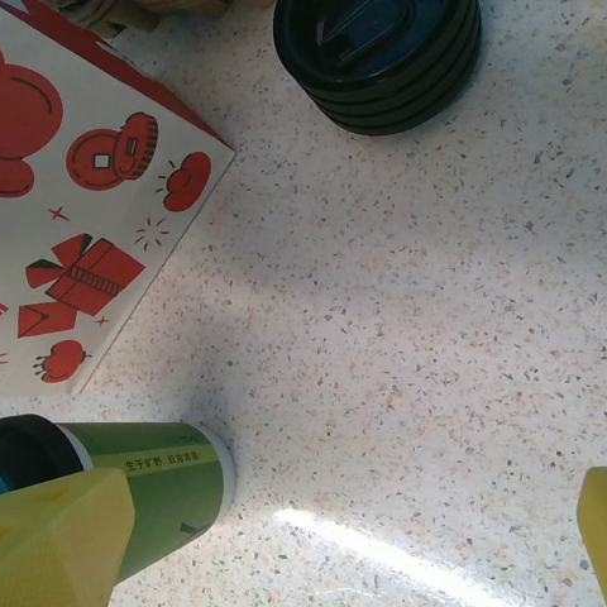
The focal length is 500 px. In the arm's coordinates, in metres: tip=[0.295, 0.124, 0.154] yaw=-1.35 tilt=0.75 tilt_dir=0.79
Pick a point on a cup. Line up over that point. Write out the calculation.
Cup: pixel (154, 486)
Spot straight below the gripper: (497, 430)
Gap right in the image ≈ -0.143 m
Gap up in the image ≈ -0.025 m
Image right, in the arm's axes = (cos(yaw), sin(yaw)) = (cos(-1.35), sin(-1.35)) = (0.219, -0.976)
Image up, in the arm's axes = (-sin(yaw), cos(yaw)) = (0.976, 0.219)
Move = gap right × image right + gap up × image up = -0.143 × (0.219, -0.976) + (-0.025) × (0.976, 0.219) = (-0.056, 0.134) m
Goal = tip + move = (0.295, 0.124) + (-0.056, 0.134) = (0.239, 0.258) m
Distance to move = √((-0.056)² + 0.134²) = 0.145 m
Lined up before moving (within 0.02 m)? 0.145 ≥ 0.02, so no
